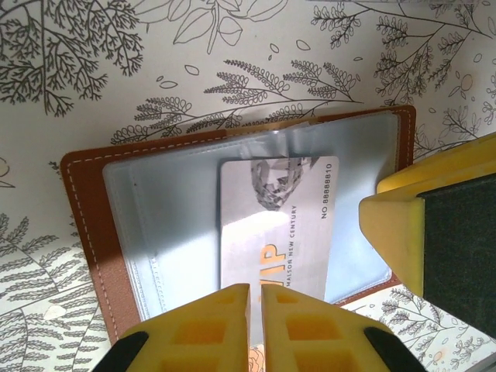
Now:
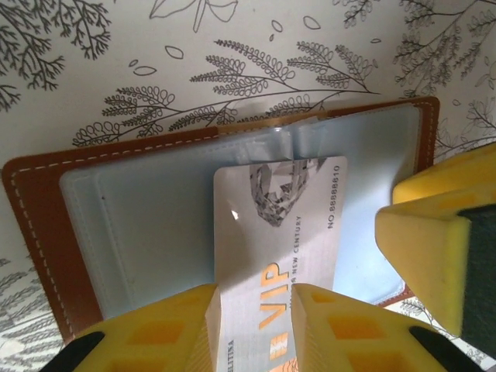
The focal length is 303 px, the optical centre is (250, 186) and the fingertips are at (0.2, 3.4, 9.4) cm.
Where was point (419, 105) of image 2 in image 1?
[397, 113]
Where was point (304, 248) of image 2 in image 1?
[300, 234]
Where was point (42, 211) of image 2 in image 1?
[88, 194]
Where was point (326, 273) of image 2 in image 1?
[320, 258]
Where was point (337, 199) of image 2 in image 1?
[330, 193]
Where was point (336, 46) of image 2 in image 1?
[324, 63]
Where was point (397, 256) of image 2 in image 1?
[376, 237]
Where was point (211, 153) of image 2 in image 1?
[220, 150]
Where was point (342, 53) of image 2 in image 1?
[330, 69]
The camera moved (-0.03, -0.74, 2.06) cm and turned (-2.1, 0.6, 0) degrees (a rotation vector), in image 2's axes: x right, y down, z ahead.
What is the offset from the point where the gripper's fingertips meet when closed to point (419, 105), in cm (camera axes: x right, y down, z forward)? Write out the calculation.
Same point in image 1: (397, 113)
Lens distortion: small
With the camera's turn undone = (397, 113) rotated by (2.1, -0.6, 0) degrees = (394, 102)
Disparity in x = 394 - 419 = -25 px
Pixels from centre = 394 - 250 = 144 px
Depth = (focal length * move right - pixels from centre * move ahead) / disparity = (303 * (-0.03) - 144 * 2.06) / (-25) = (-9.09 - 296.64) / (-25) = -305.73 / (-25) = 12.2 cm
Right of the camera = (x - centre x) * depth / focal length = (419 - 250) * 12.2 / 303 = 6.8 cm
Down from the camera = (y - centre y) * depth / focal length = (105 - 186) * 12.2 / 303 = -3.3 cm
Offset = (right, down, depth) - fingertips = (6.8, -3.3, 12.2) - (0.2, 3.4, 9.4) = (6.6, -6.7, 2.8) cm
Would closing now pinch that exact spot? no
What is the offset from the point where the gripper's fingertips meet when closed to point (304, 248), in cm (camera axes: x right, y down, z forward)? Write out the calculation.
Same point in image 1: (300, 234)
Lens distortion: small
With the camera's turn undone = (300, 234) rotated by (2.1, -0.6, 0) degrees = (296, 223)
Disparity in y = 223 - 248 = -25 px
Pixels from centre = 223 - 186 = 37 px
Depth = (focal length * move down - pixels from centre * move ahead) / disparity = (303 * (-0.74) - 37 * 2.06) / (-25) = (-224.22 - 76.22) / (-25) = -300.44 / (-25) = 12.0 cm
Right of the camera = (x - centre x) * depth / focal length = (304 - 250) * 12.0 / 303 = 2.1 cm
Down from the camera = (y - centre y) * depth / focal length = (248 - 186) * 12.0 / 303 = 2.5 cm
Offset = (right, down, depth) - fingertips = (2.1, 2.5, 12.0) - (0.2, 3.4, 9.4) = (1.9, -0.9, 2.6) cm
Would closing now pinch that exact spot? no
